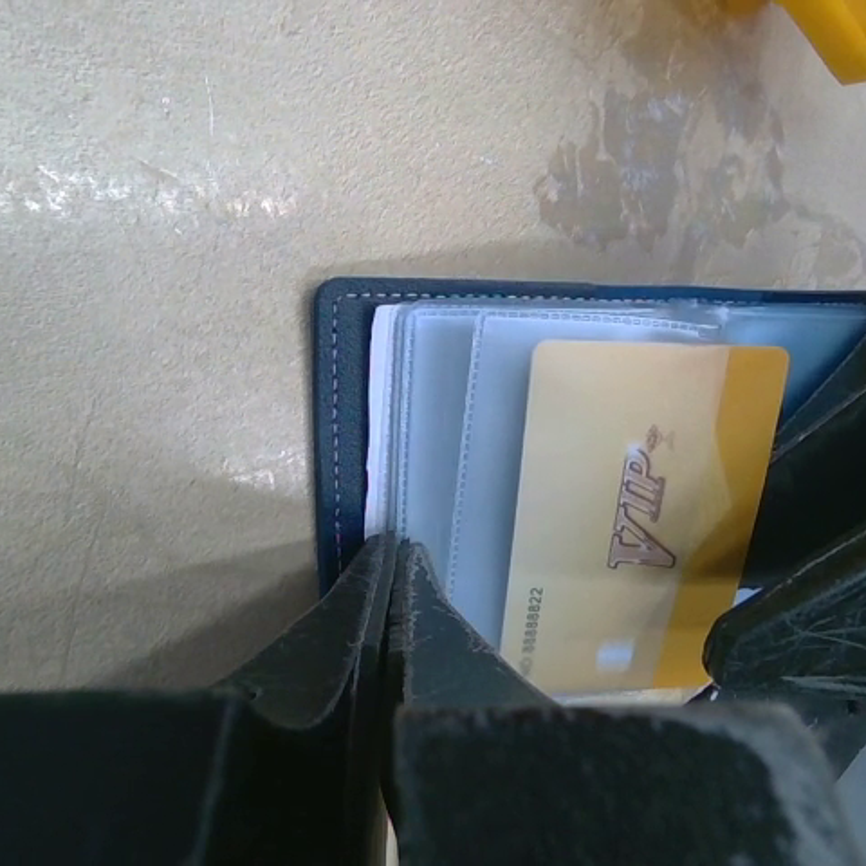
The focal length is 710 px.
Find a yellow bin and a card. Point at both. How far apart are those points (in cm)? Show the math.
Yellow bin: at (861, 36), depth ≈ 18.8 cm
Card: at (648, 437), depth ≈ 14.5 cm
Difference in the image plane ≈ 13.0 cm
Depth difference = 18.8 − 14.5 = 4.3 cm
Distance = √(difference in the image plane² + depth difference²) = √(13.0² + 4.3²) = 13.7 cm
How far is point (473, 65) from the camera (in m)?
0.148
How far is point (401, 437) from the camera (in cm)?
14.1
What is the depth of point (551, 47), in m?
0.161
